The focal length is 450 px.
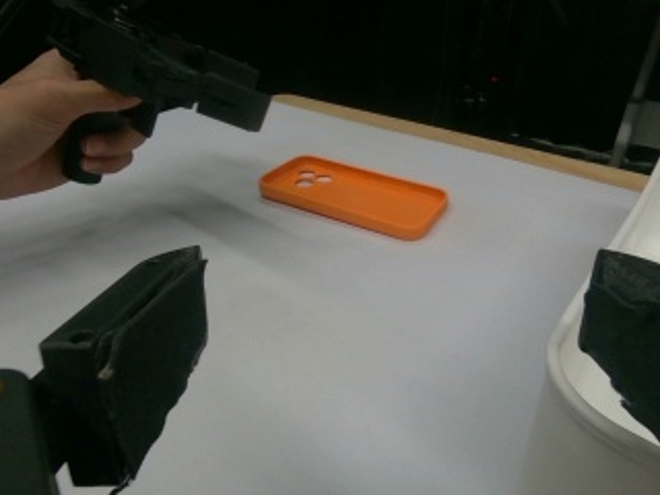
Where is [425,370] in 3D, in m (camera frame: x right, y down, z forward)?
(0.049, 0.062, 0.225)

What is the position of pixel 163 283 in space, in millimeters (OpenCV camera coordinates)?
(-29, 6, 78)

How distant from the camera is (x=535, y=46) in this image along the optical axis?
1.68 meters

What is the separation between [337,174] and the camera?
419mm

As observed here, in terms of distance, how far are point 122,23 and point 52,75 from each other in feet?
0.17

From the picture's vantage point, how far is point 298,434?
19.8 centimetres

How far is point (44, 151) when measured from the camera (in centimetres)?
29.4

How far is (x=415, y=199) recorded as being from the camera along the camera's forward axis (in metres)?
0.38

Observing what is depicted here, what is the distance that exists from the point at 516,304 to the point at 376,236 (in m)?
0.11

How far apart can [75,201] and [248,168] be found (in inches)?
6.06

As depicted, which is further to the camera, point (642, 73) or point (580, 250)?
point (642, 73)

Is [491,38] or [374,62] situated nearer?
[374,62]

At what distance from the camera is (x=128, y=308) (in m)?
0.07

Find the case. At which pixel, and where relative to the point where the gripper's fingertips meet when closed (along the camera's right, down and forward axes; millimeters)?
(355, 194), offset (9, -52, 276)

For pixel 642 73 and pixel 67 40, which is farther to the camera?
pixel 642 73

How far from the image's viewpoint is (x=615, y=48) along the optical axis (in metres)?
1.57

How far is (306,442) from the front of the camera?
195mm

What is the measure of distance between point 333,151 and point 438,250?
0.21 metres
